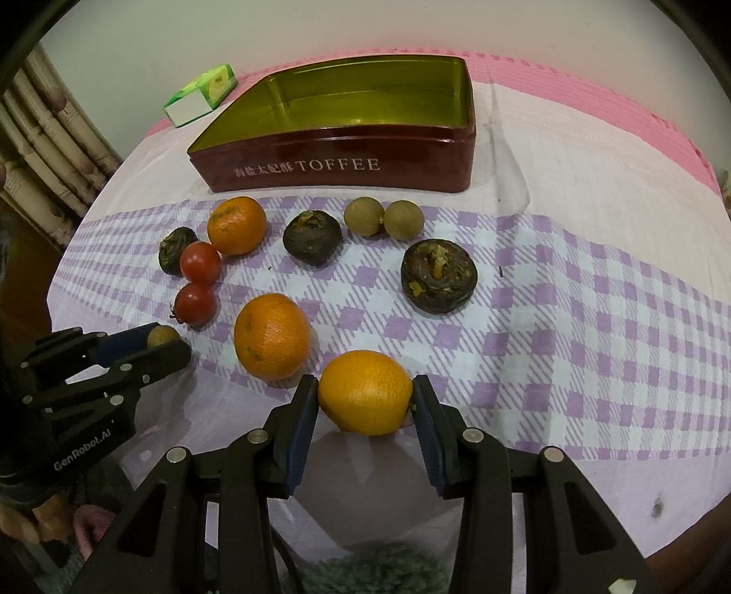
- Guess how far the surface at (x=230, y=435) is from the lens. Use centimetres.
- It's about 13.3 cm away.
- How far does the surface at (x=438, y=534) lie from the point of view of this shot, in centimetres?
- Looks like 9.5 cm.
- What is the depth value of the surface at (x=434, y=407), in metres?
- The camera is 0.092 m from the surface at (x=434, y=407).
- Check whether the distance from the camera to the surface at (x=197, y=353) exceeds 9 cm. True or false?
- True
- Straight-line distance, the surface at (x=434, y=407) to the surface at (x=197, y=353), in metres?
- That's roughly 0.147 m.
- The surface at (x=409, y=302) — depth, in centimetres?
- Somewhere near 14.7 cm.
